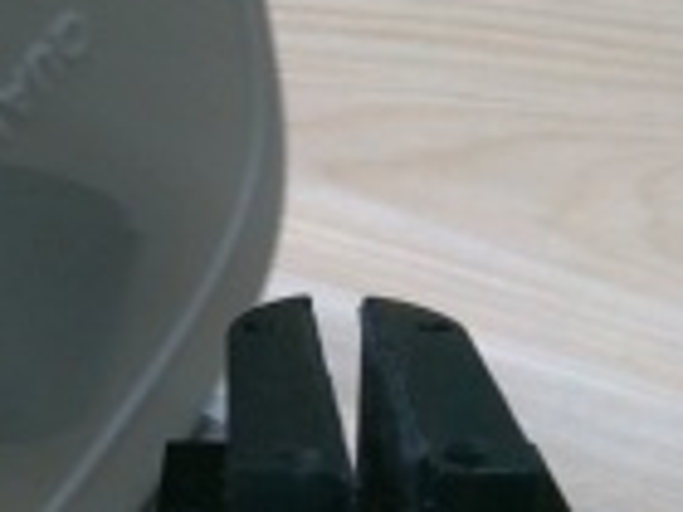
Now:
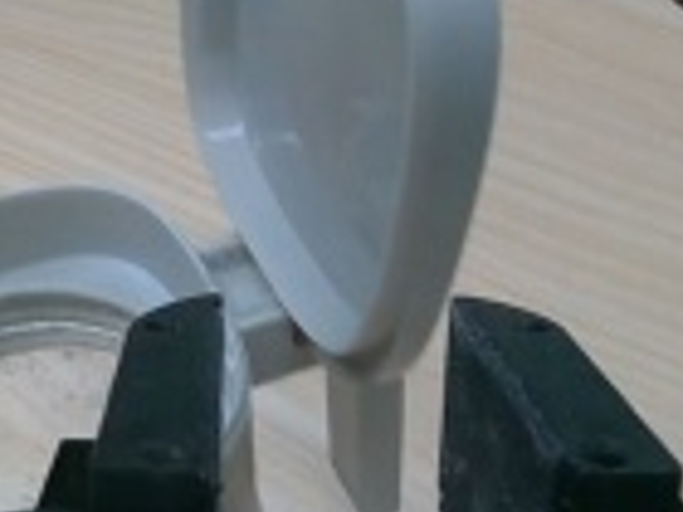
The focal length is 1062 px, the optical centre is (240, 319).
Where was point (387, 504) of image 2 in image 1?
hidden
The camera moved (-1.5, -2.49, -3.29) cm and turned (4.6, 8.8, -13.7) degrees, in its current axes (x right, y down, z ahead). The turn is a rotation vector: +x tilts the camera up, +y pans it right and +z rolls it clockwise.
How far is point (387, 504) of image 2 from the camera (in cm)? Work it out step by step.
In image 1: hidden, so can't triangulate
Depth by eye ~ 23.5 cm
